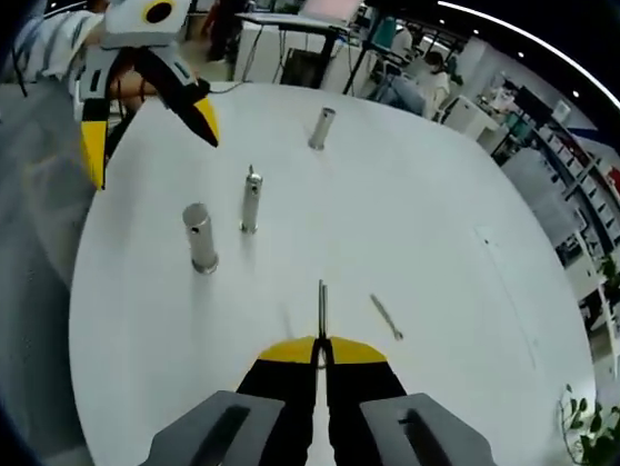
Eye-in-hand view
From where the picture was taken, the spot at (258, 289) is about 19.4 cm away.
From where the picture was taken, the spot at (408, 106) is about 174.8 cm away.
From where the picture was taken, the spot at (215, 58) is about 252.5 cm away.
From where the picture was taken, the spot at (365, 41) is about 129.2 cm away.
